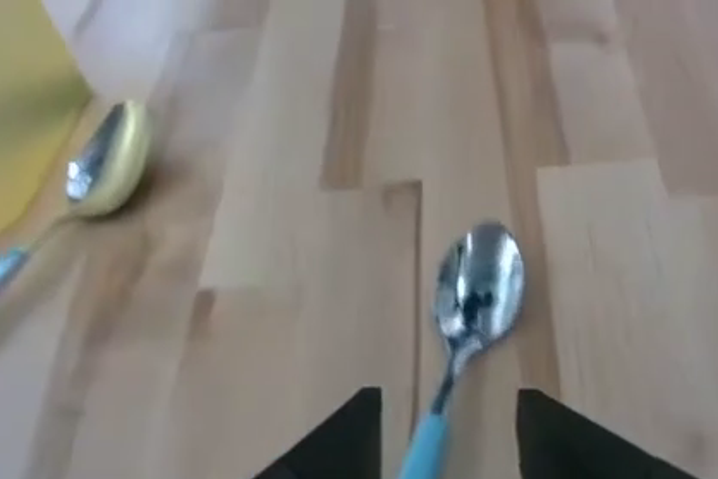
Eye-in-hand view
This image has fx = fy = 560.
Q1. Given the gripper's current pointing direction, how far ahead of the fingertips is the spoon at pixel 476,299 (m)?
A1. Projected onto the approach axis, the distance from the fingertips to the spoon at pixel 476,299 comes to 0.071 m.

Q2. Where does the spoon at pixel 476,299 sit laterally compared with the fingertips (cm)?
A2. The side-to-side move that centers the gripper on the spoon at pixel 476,299 is 1.4 cm to the right.

